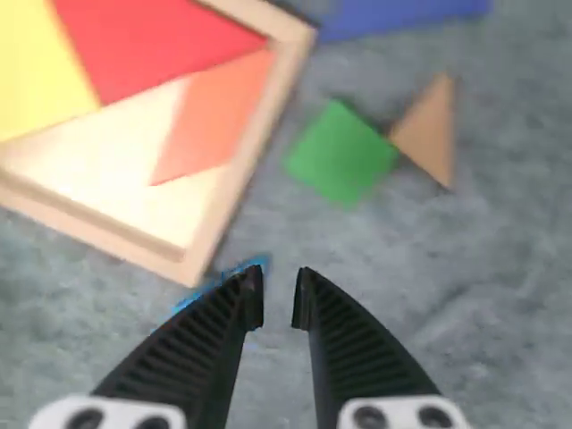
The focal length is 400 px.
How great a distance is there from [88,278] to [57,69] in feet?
0.316

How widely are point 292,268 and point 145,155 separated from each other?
0.084 meters

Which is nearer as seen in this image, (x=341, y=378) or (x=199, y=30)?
(x=341, y=378)

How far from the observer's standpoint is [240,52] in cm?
15.4

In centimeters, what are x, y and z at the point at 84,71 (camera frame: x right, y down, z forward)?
(-7.6, -5.4, 15.8)

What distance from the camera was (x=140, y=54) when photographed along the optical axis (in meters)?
0.155

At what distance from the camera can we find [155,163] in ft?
0.580

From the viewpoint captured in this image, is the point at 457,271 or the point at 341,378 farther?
the point at 457,271

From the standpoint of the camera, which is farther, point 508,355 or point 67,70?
point 508,355

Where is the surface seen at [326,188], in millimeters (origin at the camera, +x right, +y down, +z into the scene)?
(19, -10, 171)

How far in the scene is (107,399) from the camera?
3.03 inches

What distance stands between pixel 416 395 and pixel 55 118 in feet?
0.529

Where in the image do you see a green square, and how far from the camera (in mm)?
[340, 152], 166 mm

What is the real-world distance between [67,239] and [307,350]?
5.09 inches

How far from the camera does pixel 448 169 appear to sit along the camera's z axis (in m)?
0.173

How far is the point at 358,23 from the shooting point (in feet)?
0.502

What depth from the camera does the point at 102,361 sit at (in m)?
0.213

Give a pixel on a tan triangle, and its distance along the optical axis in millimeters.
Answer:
[429, 130], 164 millimeters

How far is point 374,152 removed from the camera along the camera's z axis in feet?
0.547
